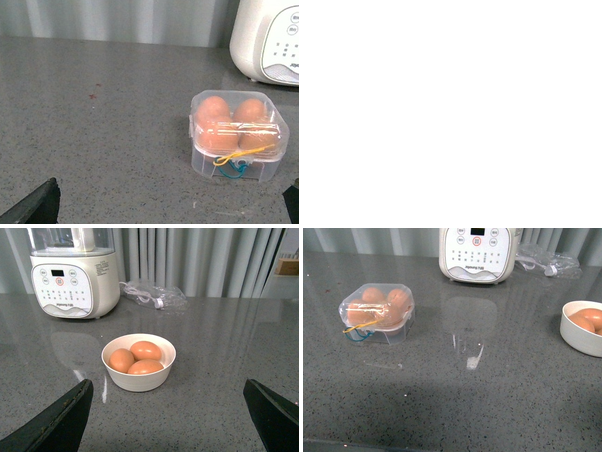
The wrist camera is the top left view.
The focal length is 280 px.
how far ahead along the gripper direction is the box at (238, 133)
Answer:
0.172 metres.
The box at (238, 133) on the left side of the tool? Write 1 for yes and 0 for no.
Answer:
0
